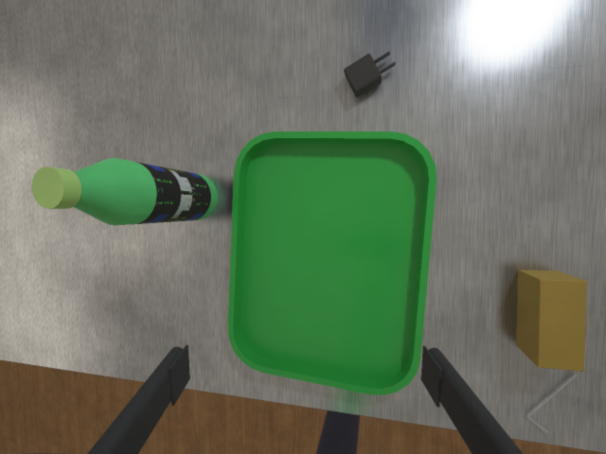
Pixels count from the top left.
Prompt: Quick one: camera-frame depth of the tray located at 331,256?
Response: 13.7 inches

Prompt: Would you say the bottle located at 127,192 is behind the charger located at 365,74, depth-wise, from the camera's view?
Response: nope

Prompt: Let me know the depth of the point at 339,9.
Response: 13.1 inches

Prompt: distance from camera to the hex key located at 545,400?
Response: 11.9 inches

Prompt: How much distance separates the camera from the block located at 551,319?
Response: 10.3 inches

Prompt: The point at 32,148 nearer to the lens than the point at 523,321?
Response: nope

